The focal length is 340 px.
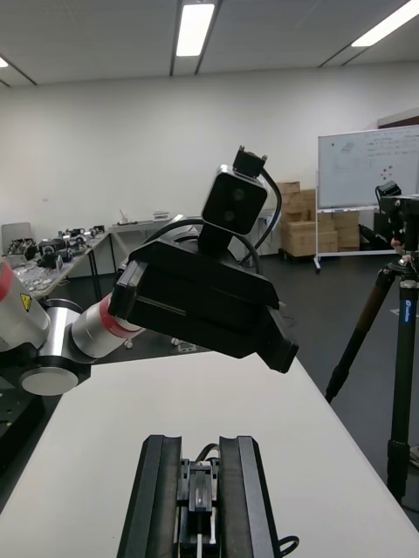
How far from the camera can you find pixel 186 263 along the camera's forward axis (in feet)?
0.800

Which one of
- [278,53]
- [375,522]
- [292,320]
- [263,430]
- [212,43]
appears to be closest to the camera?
[375,522]

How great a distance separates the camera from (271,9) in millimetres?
3122

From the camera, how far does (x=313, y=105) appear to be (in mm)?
4956

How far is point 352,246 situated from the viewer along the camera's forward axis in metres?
4.975

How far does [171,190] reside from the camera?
196.88 inches

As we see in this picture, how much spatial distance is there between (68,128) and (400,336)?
495.7cm

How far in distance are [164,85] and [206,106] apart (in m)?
0.631

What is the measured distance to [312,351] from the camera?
2.666 meters

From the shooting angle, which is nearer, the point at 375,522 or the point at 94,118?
the point at 375,522

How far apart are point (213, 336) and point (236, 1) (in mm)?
3657

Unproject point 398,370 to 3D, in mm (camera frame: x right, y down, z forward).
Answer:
(516, 243, 906)

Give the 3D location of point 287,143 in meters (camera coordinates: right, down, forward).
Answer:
(1.219, -2.014, 5.030)

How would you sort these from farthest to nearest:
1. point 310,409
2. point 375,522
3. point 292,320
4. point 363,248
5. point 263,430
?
point 363,248, point 292,320, point 310,409, point 263,430, point 375,522

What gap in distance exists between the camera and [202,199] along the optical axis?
5.070 m

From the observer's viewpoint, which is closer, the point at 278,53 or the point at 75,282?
the point at 278,53

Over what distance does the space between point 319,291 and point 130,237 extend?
2.772 meters

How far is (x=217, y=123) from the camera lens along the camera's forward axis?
4861 mm

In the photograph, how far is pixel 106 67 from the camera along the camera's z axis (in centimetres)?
413.5

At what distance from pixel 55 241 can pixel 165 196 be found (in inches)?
76.75

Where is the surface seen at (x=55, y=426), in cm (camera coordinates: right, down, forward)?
(-39.0, 38.4, 88.9)

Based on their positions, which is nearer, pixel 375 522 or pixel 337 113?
pixel 375 522

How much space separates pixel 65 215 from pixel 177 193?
5.362ft
